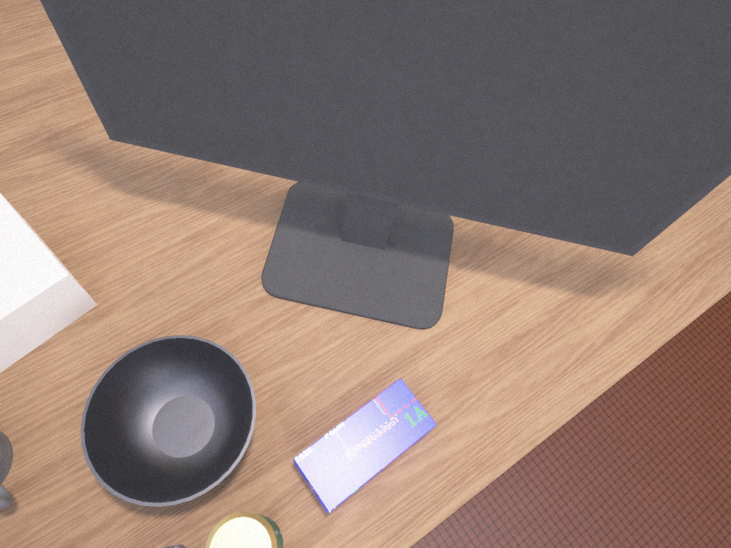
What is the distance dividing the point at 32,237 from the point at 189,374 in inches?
8.32

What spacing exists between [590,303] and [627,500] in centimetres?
94.8

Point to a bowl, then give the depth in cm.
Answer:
(168,420), 54.2 cm

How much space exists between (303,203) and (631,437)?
1.210 m

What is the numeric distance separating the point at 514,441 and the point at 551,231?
9.15 inches

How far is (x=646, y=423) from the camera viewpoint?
143.0 centimetres

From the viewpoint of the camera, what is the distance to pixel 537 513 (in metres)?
1.300

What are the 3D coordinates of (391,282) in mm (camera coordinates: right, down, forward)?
(31, 10, 632)

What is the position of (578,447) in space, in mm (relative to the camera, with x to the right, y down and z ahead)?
(563, 460, 1381)

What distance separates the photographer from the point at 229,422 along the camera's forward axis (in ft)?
1.777

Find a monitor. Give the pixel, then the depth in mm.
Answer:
(421, 122), 432 mm

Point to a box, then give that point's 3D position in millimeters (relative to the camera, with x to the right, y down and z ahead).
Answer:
(363, 445), at (-2, 171, 523)

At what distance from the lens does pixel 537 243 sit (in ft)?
2.264

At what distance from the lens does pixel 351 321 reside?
615 millimetres

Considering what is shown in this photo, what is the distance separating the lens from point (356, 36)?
1.214ft

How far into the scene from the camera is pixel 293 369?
583mm

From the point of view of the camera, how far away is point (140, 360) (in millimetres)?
526

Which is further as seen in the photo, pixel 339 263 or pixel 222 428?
pixel 339 263

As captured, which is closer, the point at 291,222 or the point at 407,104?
the point at 407,104
